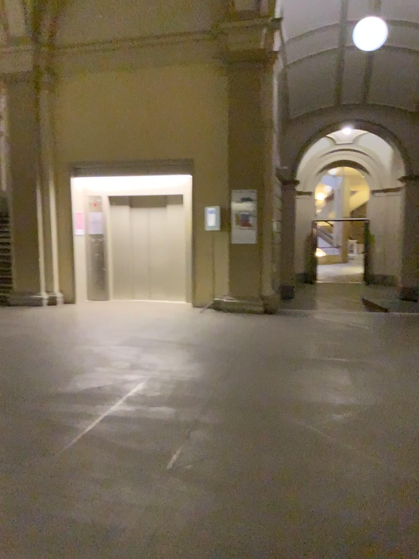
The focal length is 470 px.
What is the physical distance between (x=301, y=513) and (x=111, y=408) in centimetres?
179

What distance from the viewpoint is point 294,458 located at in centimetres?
281

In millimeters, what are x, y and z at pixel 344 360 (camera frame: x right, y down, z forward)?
(1426, 910, 4875)

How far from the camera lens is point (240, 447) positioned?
9.69 ft

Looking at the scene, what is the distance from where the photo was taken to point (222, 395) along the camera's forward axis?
3.90m

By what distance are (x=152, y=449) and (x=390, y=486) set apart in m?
1.39

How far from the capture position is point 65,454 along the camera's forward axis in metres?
2.86

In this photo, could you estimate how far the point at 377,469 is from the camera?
2688 millimetres

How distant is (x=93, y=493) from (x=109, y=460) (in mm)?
342

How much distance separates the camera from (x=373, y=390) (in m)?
3.99

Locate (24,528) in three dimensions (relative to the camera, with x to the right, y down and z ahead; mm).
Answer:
(-862, 1190, 2174)

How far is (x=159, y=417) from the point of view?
11.3 feet

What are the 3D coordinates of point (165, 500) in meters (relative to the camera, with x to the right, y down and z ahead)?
(-0.22, 1.16, 2.38)

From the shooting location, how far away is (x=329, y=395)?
388 centimetres

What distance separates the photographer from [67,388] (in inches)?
159
